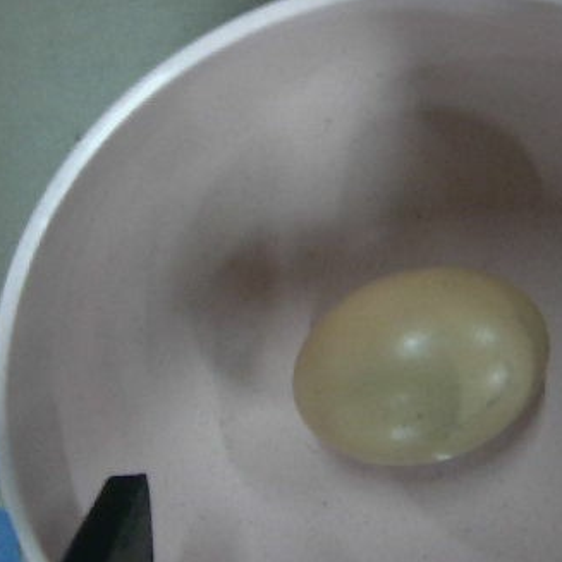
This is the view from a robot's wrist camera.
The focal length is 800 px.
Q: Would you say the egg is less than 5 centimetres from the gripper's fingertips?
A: yes
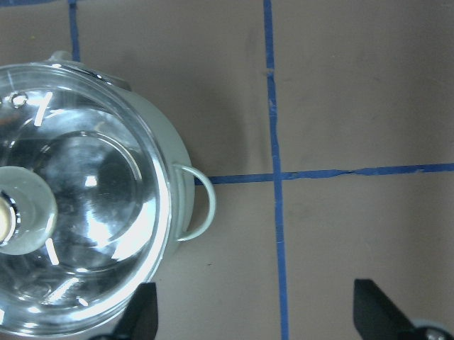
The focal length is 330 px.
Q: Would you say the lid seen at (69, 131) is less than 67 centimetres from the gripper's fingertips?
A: yes
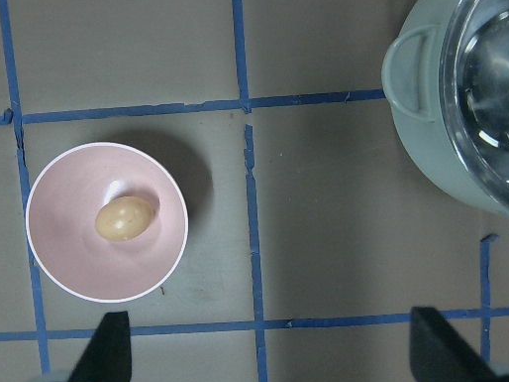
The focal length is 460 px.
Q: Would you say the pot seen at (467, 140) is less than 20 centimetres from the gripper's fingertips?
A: no
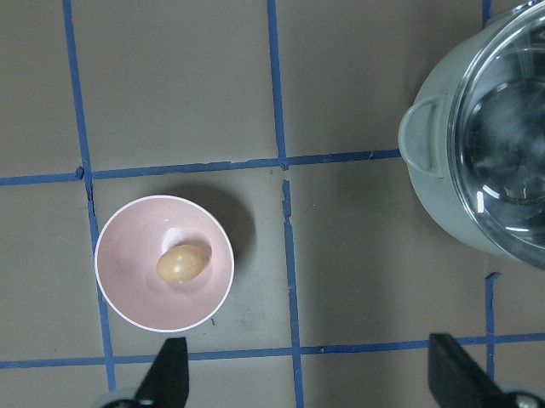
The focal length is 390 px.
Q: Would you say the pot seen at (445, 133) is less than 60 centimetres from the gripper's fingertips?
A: yes
